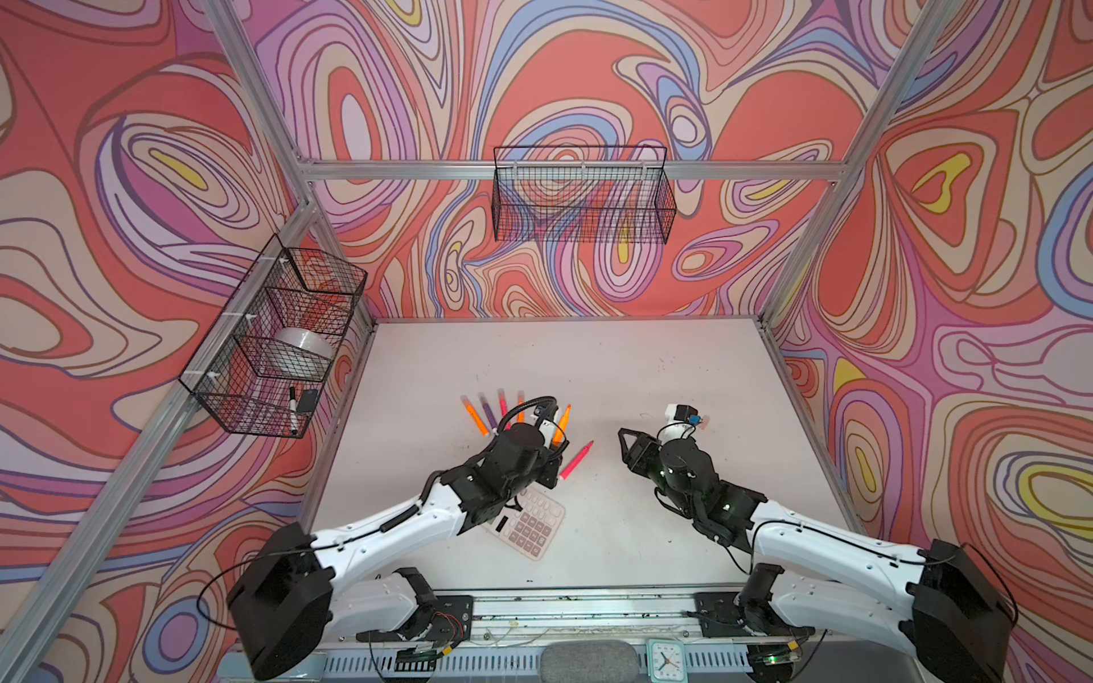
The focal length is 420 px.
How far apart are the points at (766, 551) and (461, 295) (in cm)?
96.2
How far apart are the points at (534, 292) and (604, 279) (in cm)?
20.5
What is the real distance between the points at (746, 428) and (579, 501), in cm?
45.3
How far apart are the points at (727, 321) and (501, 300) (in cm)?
68.9
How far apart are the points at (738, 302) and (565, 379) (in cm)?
59.8
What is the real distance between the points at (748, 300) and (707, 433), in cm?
49.2
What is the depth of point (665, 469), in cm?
62.5
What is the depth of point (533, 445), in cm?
60.7
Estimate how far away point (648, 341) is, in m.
1.20
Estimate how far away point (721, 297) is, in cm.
124.6
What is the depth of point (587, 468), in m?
0.94
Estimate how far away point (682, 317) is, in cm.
128.7
